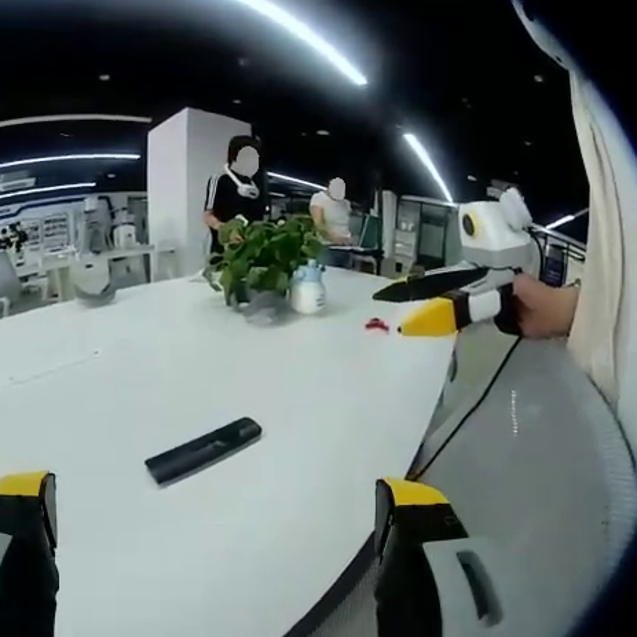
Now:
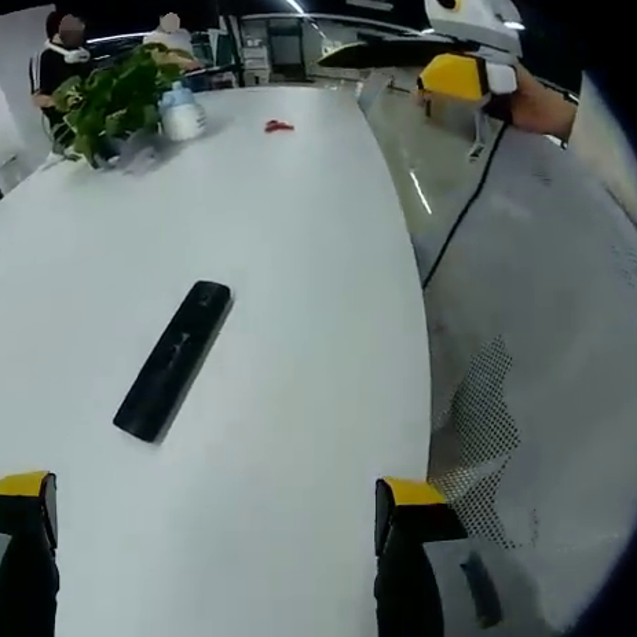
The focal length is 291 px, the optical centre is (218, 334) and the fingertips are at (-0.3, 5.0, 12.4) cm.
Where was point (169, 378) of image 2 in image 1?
[193, 458]
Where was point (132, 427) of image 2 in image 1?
[154, 471]
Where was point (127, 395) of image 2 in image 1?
[163, 453]
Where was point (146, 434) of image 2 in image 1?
[159, 479]
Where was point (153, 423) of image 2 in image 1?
[167, 475]
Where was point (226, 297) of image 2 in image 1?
[256, 434]
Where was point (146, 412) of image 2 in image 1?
[167, 468]
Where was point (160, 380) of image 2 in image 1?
[186, 456]
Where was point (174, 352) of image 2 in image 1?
[204, 447]
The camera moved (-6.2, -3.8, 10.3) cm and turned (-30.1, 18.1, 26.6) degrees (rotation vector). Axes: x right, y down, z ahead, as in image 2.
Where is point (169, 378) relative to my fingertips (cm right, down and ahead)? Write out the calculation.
Match in image 1: (193, 458)
Lens distortion: too large to triangulate
Depth ≈ 22.2 cm
Right of the camera = (x − centre x) × depth ÷ focal length = (169 − 218) × 22.2 ÷ 291 = -3.7 cm
Down from the camera = (y − centre y) × depth ÷ focal length = (378 − 334) × 22.2 ÷ 291 = 3.4 cm
Offset = (right, down, depth) − fingertips = (-3.7, 3.4, 22.2) − (-0.3, 5.0, 12.4) = (-3.4, -1.6, 9.8) cm
Between the fingers? no
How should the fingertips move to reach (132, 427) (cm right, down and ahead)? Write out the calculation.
Match in image 1: (154, 471)
Lens distortion: too large to triangulate
Depth ≈ 20.4 cm
Right of the camera ≈ -6.4 cm
Down from the camera ≈ 6.9 cm
Offset = (right, down, depth) − fingertips = (-6.4, 6.9, 20.4) − (-0.3, 5.0, 12.4) = (-6.1, 1.9, 8.0) cm
Between the fingers? no
